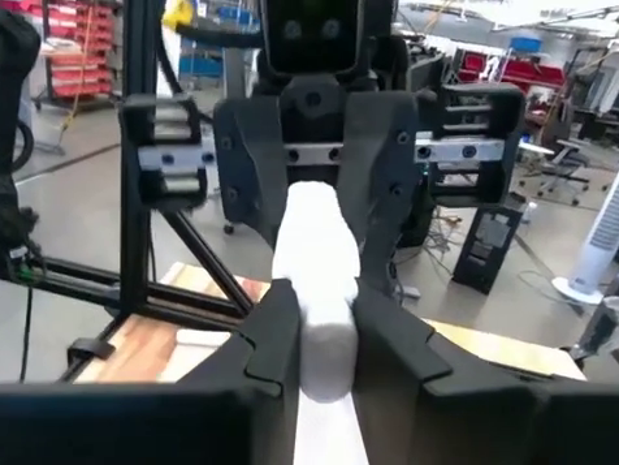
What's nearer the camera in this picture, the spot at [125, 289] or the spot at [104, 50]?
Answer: The spot at [125, 289]
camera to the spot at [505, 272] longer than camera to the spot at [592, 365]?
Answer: Yes
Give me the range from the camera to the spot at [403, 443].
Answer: About 0.067 m
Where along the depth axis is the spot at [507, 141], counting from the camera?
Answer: About 0.197 m
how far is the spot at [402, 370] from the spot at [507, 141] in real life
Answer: About 0.163 m
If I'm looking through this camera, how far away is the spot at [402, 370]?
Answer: About 0.066 m
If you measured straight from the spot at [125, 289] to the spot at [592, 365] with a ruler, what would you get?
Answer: About 2.110 m
